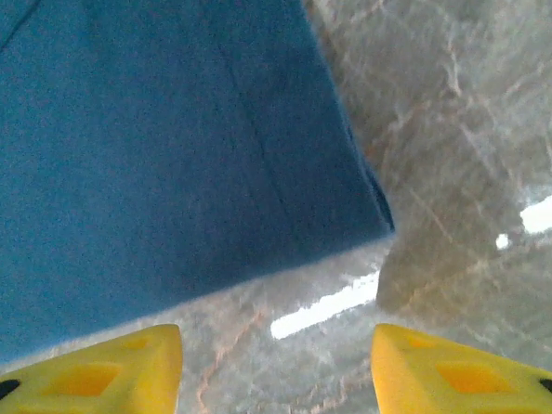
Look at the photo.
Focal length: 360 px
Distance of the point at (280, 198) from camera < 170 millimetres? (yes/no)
yes
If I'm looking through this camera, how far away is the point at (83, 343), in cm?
14.9 centimetres
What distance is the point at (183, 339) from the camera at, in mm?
131 millimetres
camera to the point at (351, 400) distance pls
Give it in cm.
11.9 centimetres
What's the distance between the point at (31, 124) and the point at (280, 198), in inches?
3.2 inches
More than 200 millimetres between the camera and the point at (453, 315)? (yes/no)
no
